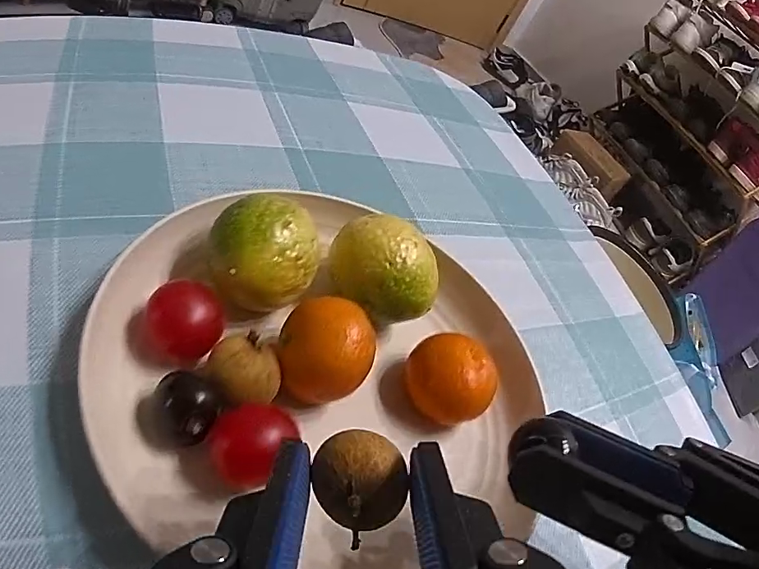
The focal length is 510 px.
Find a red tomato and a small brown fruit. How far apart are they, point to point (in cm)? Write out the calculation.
Red tomato: at (247, 438), depth ≈ 18.1 cm
Small brown fruit: at (356, 474), depth ≈ 12.0 cm
Gap in the image plane ≈ 4.1 cm
Depth gap = 18.1 - 12.0 = 6.1 cm
Total distance = √(gap in the image plane² + depth gap²) = √(4.1² + 6.1²) = 7.3 cm
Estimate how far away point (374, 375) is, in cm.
25.9
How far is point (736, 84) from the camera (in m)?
1.233
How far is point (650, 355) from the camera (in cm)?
39.7
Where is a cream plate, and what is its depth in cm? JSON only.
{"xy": [169, 497], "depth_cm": 18.0}
